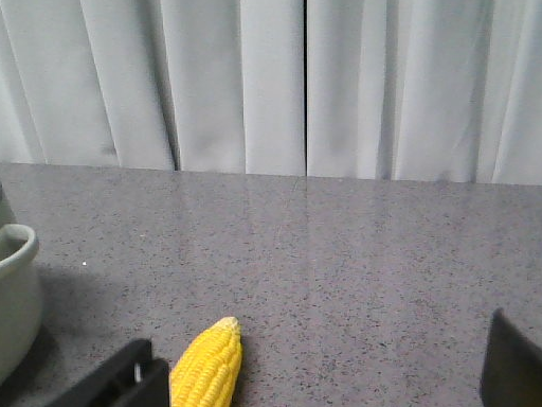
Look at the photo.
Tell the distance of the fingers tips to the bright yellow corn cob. 25.4 centimetres
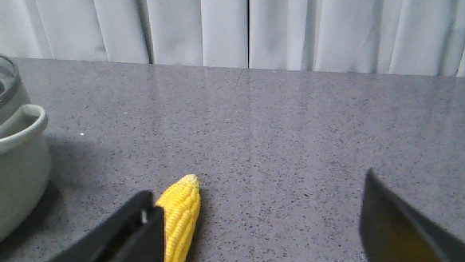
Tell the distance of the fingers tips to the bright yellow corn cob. 27.3 centimetres
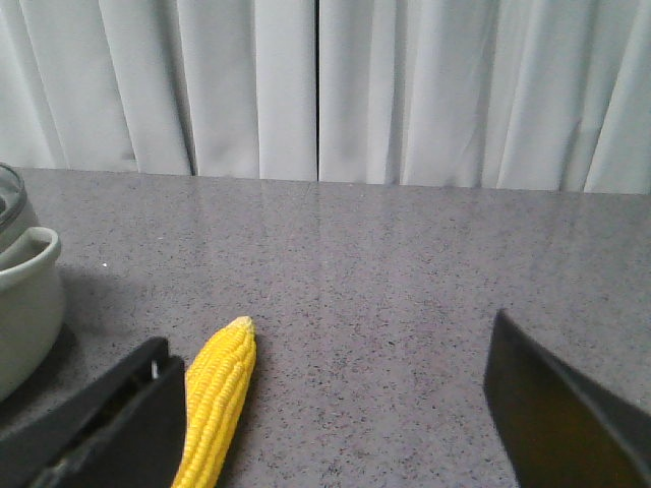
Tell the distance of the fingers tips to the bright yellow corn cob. 25.3 centimetres
